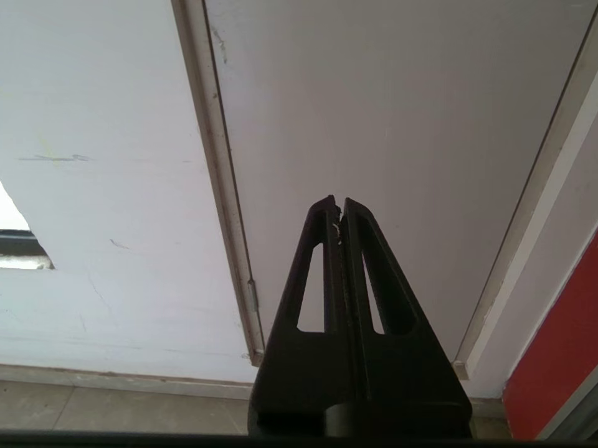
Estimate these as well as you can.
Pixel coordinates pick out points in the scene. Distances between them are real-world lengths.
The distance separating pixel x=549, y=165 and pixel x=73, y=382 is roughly 137cm.
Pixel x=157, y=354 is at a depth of 110cm.
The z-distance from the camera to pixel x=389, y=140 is 65cm.
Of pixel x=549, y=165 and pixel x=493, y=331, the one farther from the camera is pixel x=493, y=331.
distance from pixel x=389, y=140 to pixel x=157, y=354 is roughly 85cm
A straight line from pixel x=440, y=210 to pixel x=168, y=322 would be 69cm long.
